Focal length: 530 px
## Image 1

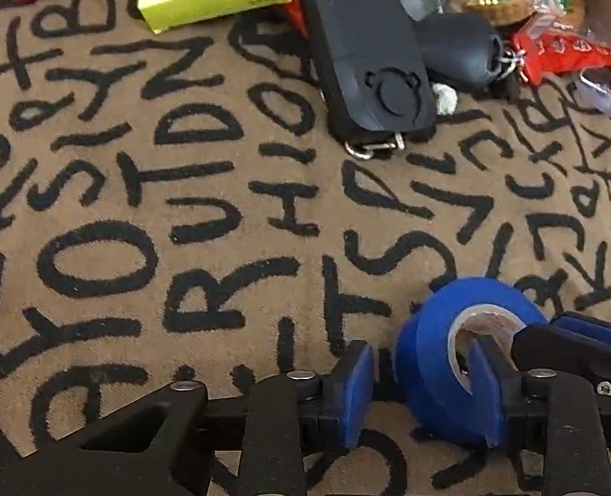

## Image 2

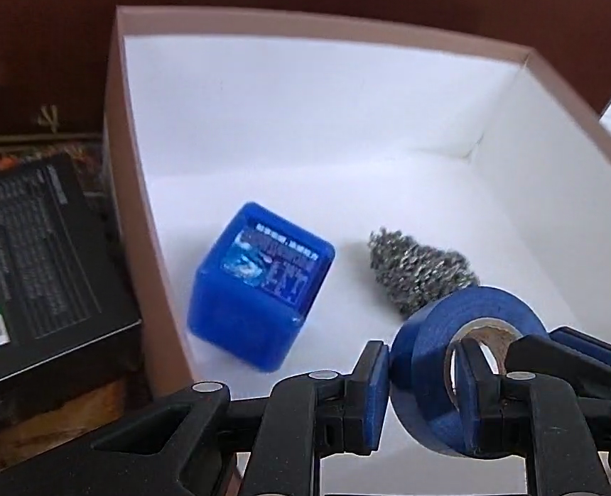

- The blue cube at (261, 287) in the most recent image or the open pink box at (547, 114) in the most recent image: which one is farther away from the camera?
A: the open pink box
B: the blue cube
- A
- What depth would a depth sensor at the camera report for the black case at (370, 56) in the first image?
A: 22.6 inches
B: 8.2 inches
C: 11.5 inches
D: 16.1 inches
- B
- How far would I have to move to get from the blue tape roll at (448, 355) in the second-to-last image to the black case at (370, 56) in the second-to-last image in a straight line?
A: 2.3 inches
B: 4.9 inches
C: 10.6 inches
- B
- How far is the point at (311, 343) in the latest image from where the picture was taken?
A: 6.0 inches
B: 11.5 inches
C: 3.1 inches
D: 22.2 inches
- B
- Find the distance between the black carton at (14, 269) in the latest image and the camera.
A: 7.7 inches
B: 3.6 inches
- A
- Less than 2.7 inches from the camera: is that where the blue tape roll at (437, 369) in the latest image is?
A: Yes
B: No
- B
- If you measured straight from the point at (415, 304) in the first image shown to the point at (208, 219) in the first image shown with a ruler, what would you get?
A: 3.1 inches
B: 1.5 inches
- A
